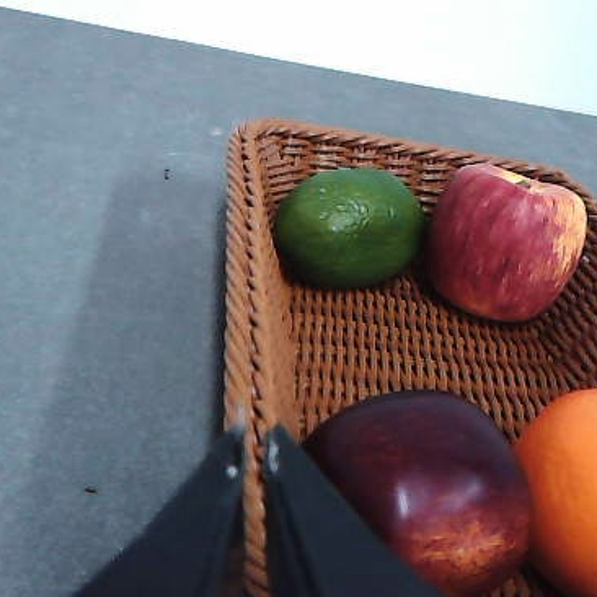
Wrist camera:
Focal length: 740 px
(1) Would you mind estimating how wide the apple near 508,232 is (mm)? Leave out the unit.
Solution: 67
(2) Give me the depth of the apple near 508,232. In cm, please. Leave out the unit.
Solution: 33.2
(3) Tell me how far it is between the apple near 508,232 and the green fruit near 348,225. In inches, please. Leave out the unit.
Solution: 2.8
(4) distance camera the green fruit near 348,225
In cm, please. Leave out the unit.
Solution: 33.5
